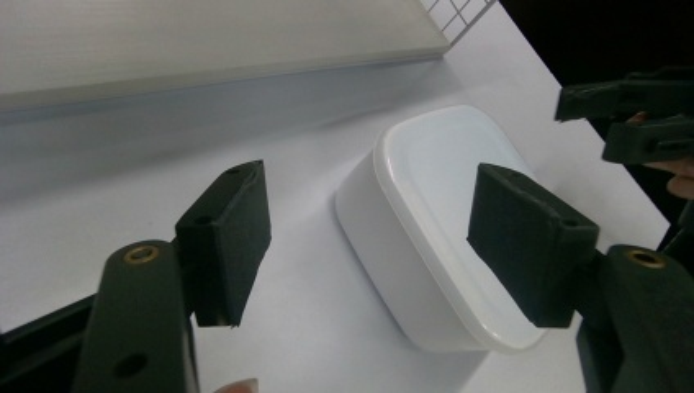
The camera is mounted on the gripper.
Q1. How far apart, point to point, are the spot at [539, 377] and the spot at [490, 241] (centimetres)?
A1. 20.0 centimetres

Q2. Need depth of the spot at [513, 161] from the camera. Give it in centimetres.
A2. 21.7 centimetres

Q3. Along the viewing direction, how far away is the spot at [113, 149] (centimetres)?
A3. 17.1 centimetres

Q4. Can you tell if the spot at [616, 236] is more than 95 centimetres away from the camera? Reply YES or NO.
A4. NO

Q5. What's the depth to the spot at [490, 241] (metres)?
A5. 0.101 metres

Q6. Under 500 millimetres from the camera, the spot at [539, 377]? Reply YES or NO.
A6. YES

